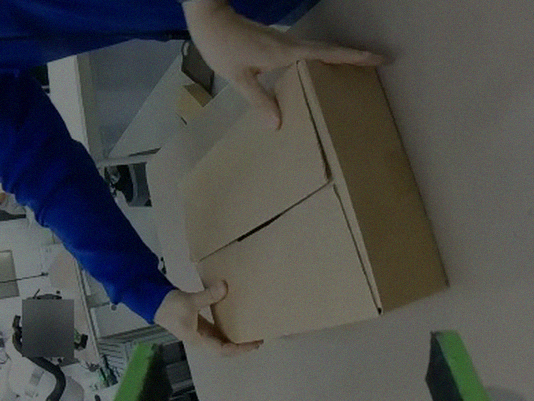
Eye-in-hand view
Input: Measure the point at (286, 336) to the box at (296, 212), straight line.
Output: I get 11.8 in.
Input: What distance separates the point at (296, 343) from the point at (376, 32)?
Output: Close to 17.7 in.
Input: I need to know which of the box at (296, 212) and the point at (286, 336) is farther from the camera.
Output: I'd go with the point at (286, 336).
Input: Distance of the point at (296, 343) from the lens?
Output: I'd estimate 28.1 in.
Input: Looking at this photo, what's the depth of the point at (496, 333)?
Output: Depth: 16.6 in.
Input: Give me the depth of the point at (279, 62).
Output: It's 18.1 in away.
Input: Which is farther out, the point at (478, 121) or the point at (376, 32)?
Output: Farther: the point at (376, 32)
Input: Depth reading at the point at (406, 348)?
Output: Roughly 20.6 in.
